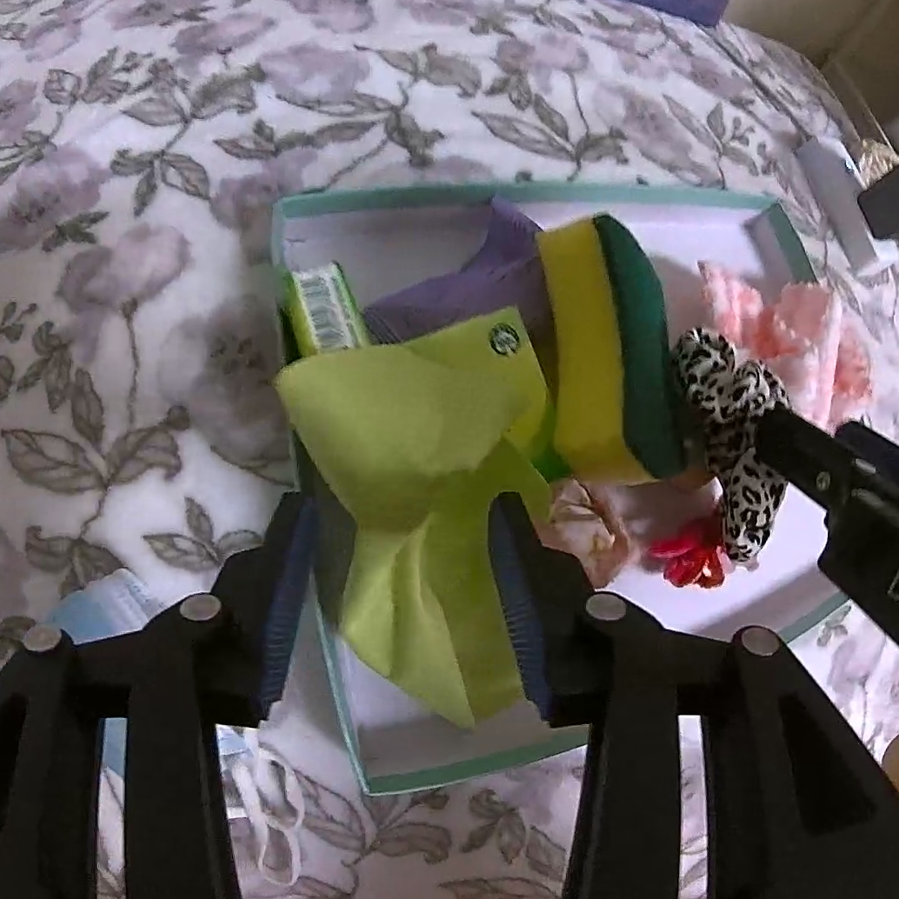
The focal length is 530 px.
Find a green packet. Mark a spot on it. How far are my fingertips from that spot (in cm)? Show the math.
Where the fingertips would meet: pixel (395, 510), depth ≈ 13.1 cm
Green packet: pixel (326, 305), depth ≈ 17.7 cm
Forward = object depth - fingertip depth = 17.7 - 13.1 = 4.6 cm
Right of the fingertips ≈ -2.3 cm
Down from the fingertips ≈ -5.7 cm
Distance = √(forward² + right² + down²) = √(4.6² + (-2.3)² + (-5.7)²) = 7.7 cm
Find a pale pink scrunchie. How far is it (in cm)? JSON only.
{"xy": [591, 522], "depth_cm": 19.3}
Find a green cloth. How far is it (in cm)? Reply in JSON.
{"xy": [426, 436], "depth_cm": 14.2}
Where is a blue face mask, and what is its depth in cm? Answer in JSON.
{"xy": [109, 614], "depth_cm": 16.0}
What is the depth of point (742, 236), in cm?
27.8
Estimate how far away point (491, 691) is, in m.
0.17
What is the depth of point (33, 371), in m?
0.20
